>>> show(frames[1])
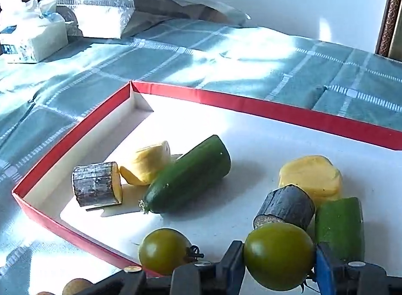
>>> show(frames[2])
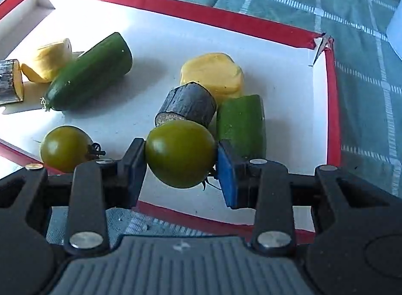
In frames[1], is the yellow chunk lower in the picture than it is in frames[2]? Yes
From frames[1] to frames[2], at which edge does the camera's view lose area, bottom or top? Top
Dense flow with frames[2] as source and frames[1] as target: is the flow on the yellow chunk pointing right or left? Right
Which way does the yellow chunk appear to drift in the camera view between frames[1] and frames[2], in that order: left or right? Left
